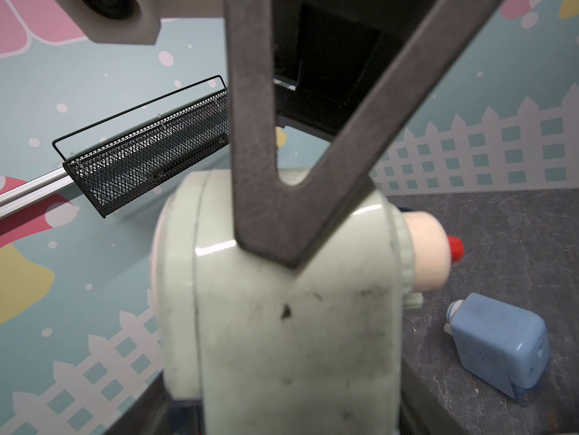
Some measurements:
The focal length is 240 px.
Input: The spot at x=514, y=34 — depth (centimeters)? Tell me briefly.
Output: Relative to the camera, the spot at x=514, y=34 sits at a depth of 46.0 cm.
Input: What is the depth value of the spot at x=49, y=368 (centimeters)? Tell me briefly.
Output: The camera is separated from the spot at x=49, y=368 by 44.3 cm.
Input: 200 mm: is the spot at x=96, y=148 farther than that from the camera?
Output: Yes
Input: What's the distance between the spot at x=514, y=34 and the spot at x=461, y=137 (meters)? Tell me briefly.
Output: Measured point to point, the spot at x=514, y=34 and the spot at x=461, y=137 are 0.200 m apart.
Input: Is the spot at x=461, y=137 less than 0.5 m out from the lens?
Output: No
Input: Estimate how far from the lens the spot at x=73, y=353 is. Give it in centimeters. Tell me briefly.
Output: Measured from the camera, the spot at x=73, y=353 is 46.3 cm away.
